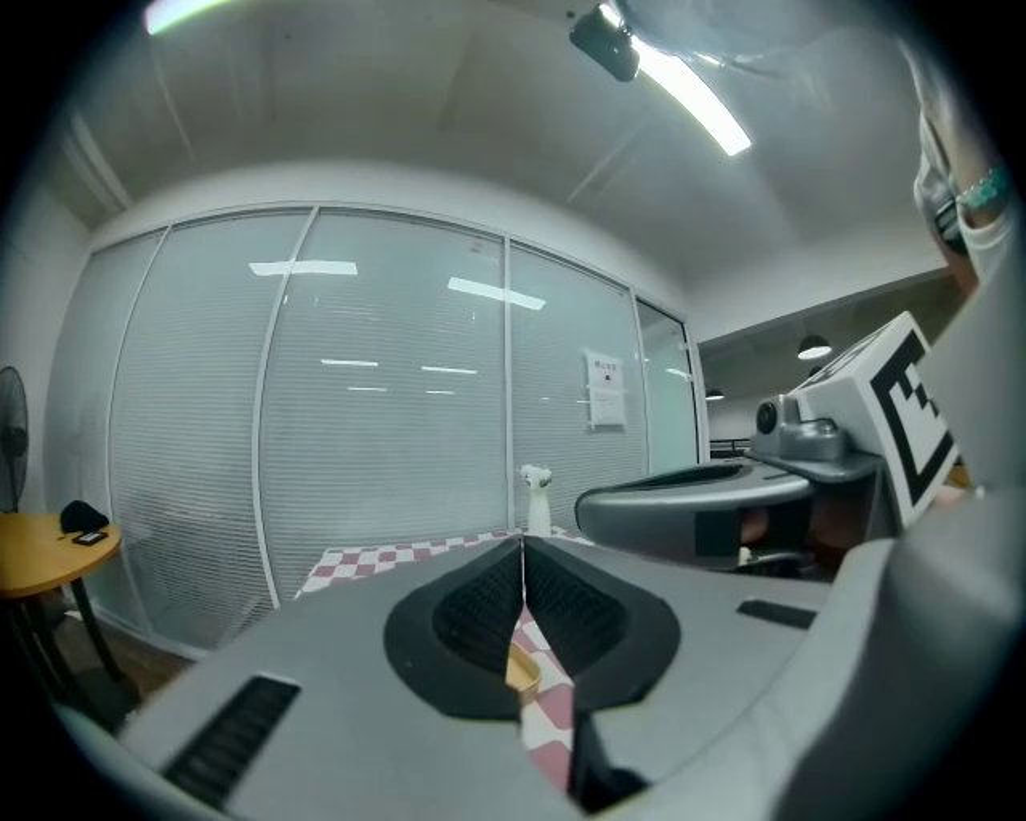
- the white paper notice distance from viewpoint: 144.2 centimetres
